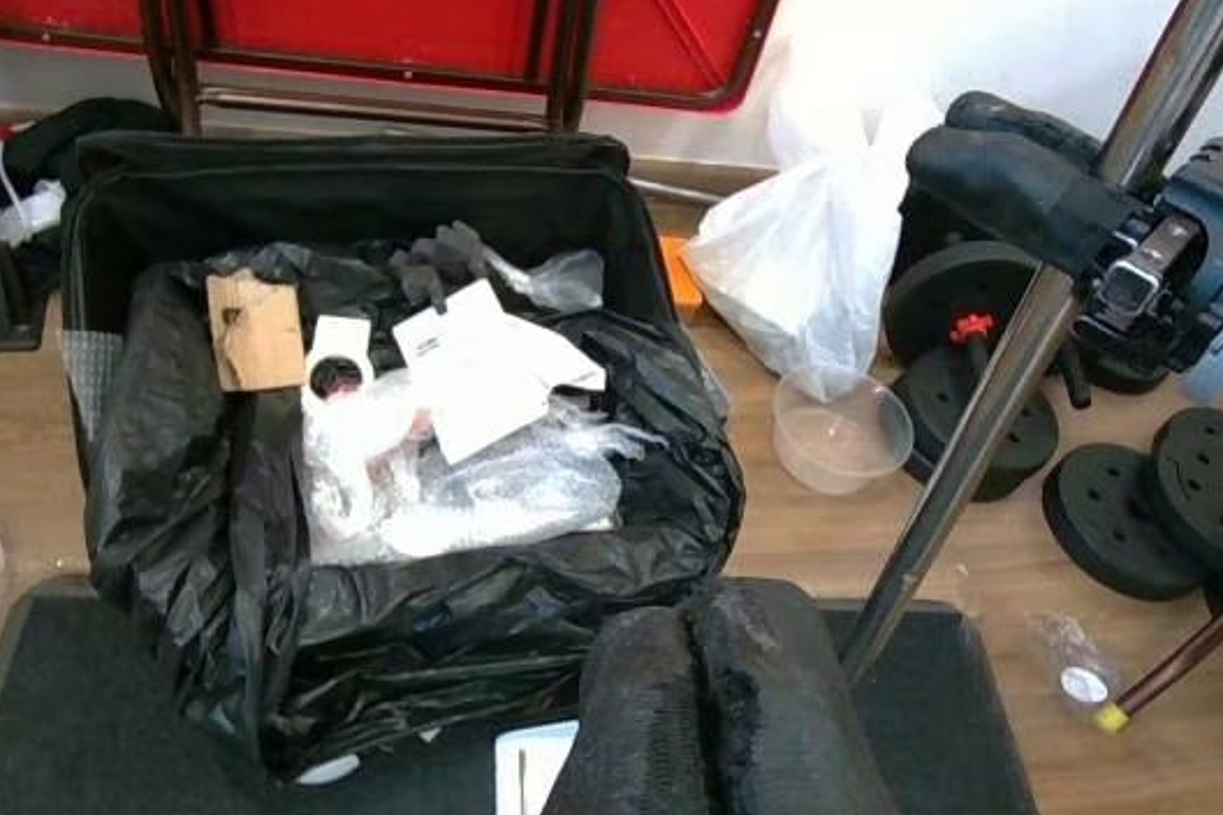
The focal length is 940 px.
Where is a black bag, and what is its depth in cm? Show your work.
Pixel: (313, 663)
Endpoints: (84, 470), (704, 394)
Size in the image = √((704 − 84)² + (470 − 394)²) = 625 px
Actual size ≈ 46.9 cm
Depth = focal length × actual size / size in the image = 940 × 46.9 / 625 = 70.5 cm
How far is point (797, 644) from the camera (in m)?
0.08
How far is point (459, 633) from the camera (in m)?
0.71
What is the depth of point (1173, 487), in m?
1.12
